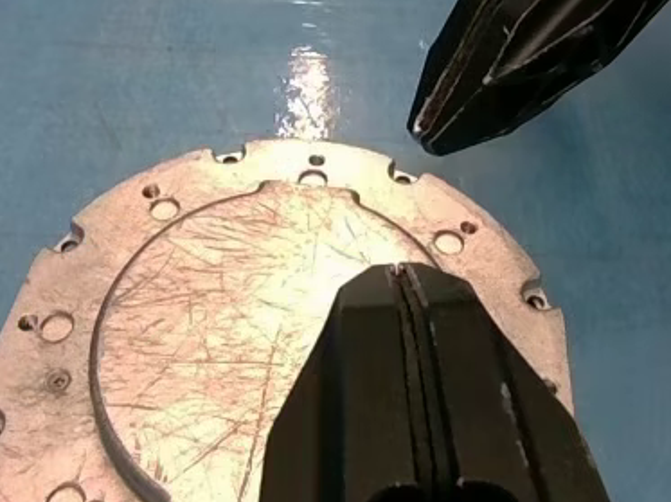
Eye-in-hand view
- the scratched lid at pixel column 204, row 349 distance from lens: 0.108m
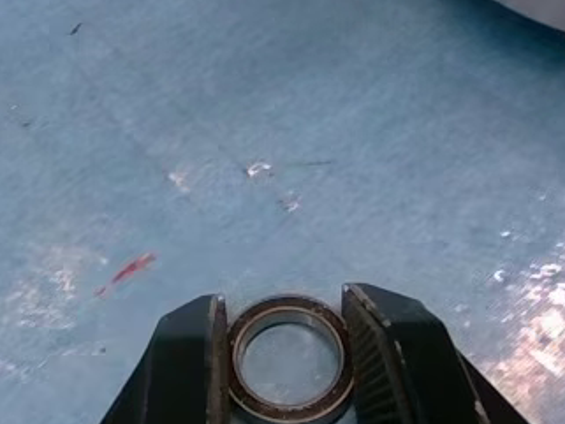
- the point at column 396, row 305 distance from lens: 0.094m
